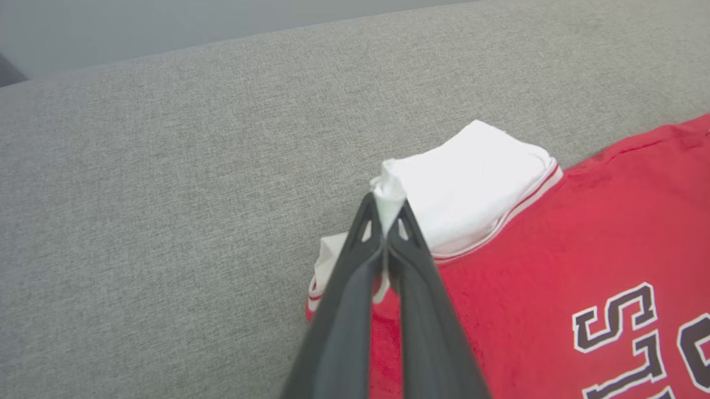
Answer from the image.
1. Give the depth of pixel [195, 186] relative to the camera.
about 19.8 cm
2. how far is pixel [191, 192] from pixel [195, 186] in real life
about 0.4 cm
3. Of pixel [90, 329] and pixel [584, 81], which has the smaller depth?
pixel [90, 329]
